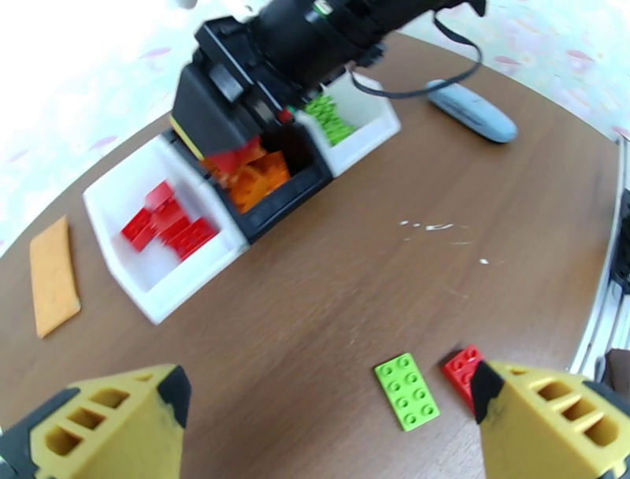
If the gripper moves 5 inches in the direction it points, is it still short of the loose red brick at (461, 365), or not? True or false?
False
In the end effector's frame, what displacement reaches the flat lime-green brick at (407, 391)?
2.7 inches to the right; 5.7 inches down; 3.7 inches forward
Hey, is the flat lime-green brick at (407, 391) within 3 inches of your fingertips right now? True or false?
False
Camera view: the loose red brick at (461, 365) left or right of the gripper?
Right
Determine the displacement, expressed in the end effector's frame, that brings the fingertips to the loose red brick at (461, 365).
4.4 inches to the right; 5.0 inches down; 4.0 inches forward
